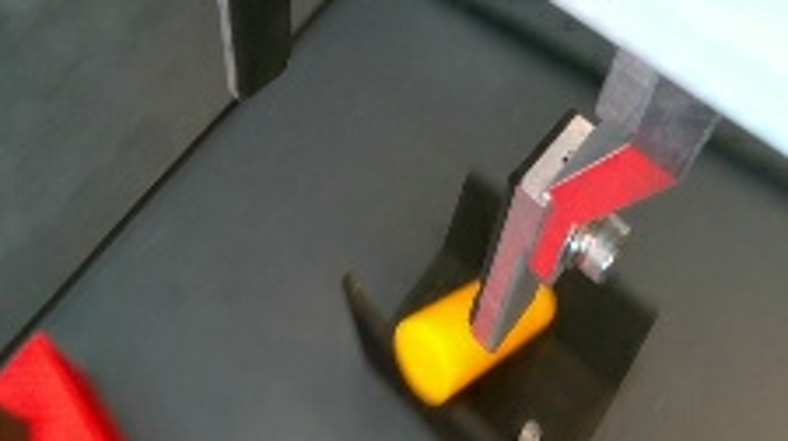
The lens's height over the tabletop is 0.311 m.
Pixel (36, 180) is 0.049 m above the tabletop.
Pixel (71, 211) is 0.027 m above the tabletop.
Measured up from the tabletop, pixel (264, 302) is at 0.000 m.
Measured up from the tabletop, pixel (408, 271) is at 0.000 m.
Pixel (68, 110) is 0.062 m above the tabletop.
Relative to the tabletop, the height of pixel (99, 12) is 0.083 m.
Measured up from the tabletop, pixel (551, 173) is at 0.221 m.
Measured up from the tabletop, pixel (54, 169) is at 0.047 m.
